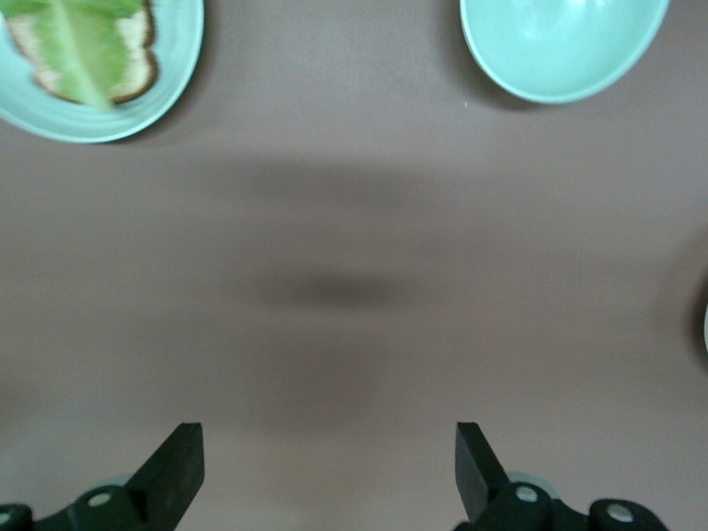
Straight-line range from the fingertips to the mint-green bowl at (549, 50): 0.313 metres.
In the gripper's frame, the blue plate at (28, 107) sits relative to its pointing line, up or down, at 0.172 metres up.
The distance between the lens and the blue plate at (28, 107) is 0.326 metres.
Laterally, the blue plate at (28, 107) lies away from the gripper tips by 0.242 metres to the left.
